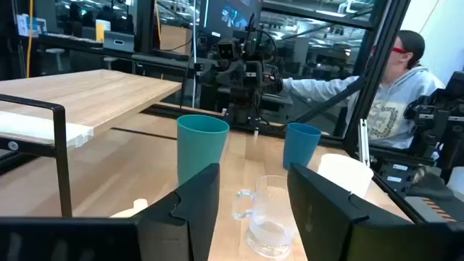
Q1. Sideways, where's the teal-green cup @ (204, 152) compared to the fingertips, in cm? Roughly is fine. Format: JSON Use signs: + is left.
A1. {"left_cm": 6}

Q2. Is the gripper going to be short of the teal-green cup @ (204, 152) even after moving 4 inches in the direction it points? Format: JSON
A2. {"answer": true}

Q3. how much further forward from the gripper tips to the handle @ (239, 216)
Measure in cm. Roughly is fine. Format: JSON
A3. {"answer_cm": 19}

